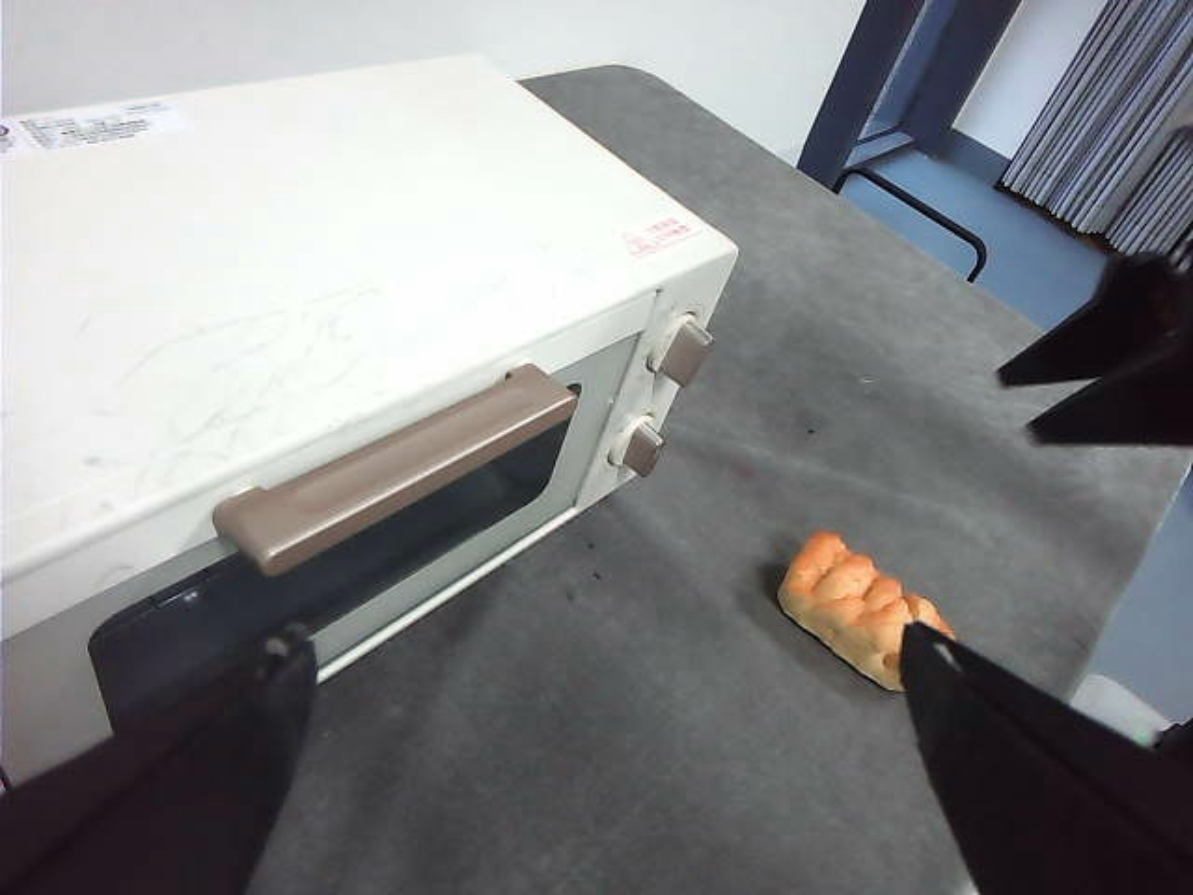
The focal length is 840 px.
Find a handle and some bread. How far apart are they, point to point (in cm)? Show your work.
Handle: at (295, 521), depth ≈ 25.8 cm
Bread: at (834, 595), depth ≈ 50.5 cm
Gap in the image plane ≈ 23.8 cm
Depth gap = 50.5 − 25.8 = 24.7 cm
Distance = √(gap in the image plane² + depth gap²) = √(23.8² + 24.7²) = 34.3 cm
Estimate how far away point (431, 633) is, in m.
0.458
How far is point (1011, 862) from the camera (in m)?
0.096
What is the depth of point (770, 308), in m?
0.781
